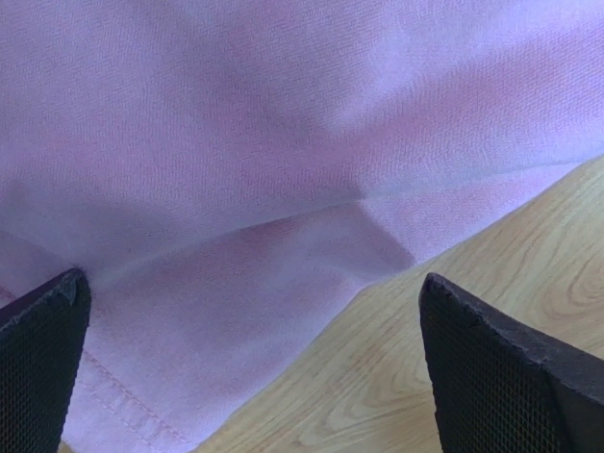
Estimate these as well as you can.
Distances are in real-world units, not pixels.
How far are the point at <334, 216> and the point at <27, 155> from each other?
=> 66 mm
I'd like to know the distance between the point at <119, 75> and the point at <79, 60>.
=> 8 mm
Is the point at <21, 75> less than 70 mm from the camera? Reply YES or NO.
=> NO
What's the spatial distance between the point at <365, 307> and the point at <379, 112>?
=> 69 mm
Is the point at <334, 216> nearer the camera than the point at <79, 60> is? Reply YES or NO.
=> NO
Estimate the distance between the camera and the point at <365, 307>.
=> 178 mm
What's the range from the camera to the point at <379, 112>?
=> 126 mm
